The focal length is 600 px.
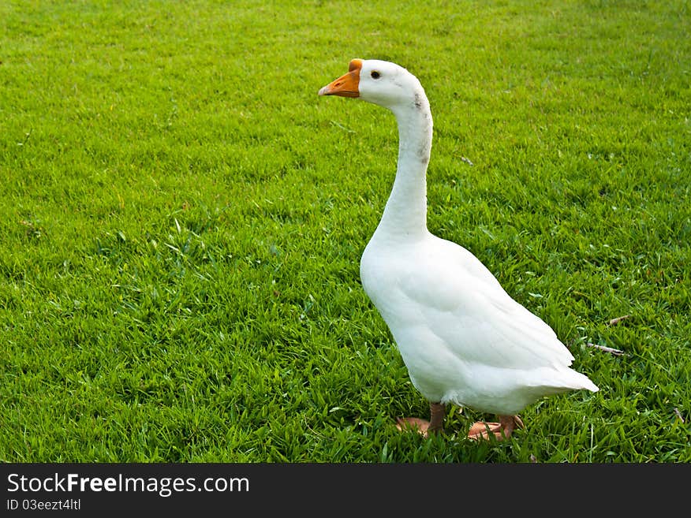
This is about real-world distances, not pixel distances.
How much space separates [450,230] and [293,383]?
5.53ft

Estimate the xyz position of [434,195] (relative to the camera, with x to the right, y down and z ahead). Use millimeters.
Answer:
(669, -482, 4551)

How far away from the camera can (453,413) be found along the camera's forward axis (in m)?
2.91

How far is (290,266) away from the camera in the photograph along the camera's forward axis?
3850 mm

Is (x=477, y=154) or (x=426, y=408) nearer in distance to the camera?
(x=426, y=408)

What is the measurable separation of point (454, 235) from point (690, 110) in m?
3.21

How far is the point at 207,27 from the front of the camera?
27.7ft

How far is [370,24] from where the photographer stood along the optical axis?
8.52 metres

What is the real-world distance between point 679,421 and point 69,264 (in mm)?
3556

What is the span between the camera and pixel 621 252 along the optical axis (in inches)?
152

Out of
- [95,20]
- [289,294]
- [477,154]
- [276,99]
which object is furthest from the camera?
[95,20]

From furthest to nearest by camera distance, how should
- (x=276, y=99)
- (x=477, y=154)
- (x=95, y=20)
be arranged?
(x=95, y=20), (x=276, y=99), (x=477, y=154)

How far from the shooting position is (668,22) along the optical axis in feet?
26.5

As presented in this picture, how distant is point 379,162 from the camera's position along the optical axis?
5.04m

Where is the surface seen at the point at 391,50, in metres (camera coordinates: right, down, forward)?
(0.57, -2.55, 7.39)

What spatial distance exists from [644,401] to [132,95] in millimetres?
5587

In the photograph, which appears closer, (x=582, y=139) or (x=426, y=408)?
(x=426, y=408)

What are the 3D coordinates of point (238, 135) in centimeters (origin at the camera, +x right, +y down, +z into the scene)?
(-99, -115, 558)

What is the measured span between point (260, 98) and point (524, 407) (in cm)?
480

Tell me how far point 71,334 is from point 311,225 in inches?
67.3

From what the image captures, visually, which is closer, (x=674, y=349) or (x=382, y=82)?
(x=382, y=82)

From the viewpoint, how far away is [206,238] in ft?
13.4

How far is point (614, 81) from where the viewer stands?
639cm
